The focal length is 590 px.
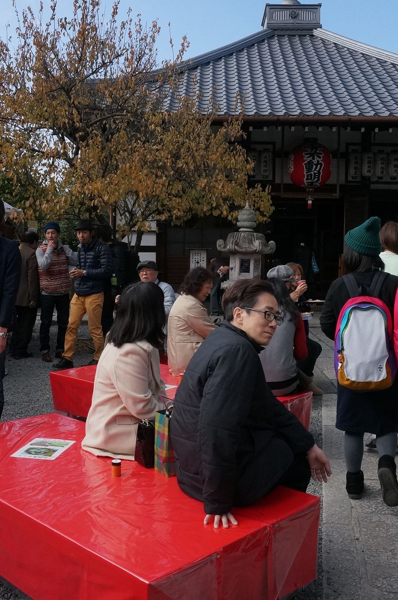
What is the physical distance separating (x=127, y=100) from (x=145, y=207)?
5.07 feet

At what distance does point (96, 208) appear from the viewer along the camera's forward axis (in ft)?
27.5

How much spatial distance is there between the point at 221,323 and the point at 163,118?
22.8 feet

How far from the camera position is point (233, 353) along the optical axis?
2.35 m

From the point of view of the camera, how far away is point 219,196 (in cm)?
912

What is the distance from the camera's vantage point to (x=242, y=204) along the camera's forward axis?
10.1m

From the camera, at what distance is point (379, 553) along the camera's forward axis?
3.12 meters

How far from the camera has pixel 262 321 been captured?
8.22 ft

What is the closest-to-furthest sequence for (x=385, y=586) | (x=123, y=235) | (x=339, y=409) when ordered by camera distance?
(x=385, y=586)
(x=339, y=409)
(x=123, y=235)

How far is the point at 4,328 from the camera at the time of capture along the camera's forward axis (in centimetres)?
412

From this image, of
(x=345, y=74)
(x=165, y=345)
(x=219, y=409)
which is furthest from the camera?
(x=345, y=74)

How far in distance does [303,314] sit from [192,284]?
136 cm

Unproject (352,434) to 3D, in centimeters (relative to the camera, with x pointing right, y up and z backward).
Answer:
(93, -82, -361)

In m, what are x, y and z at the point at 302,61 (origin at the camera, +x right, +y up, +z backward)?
(2.58, 5.99, -14.50)

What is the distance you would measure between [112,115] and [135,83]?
0.62m

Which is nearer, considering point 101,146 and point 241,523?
point 241,523

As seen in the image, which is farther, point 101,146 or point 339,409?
point 101,146

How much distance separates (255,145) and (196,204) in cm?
339

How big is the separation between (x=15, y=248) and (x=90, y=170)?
149 inches

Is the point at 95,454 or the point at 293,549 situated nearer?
the point at 293,549

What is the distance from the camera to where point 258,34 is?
15.7 meters

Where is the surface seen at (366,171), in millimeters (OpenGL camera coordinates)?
(3413, 2625, -11903)

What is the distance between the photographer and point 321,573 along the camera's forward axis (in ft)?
9.72
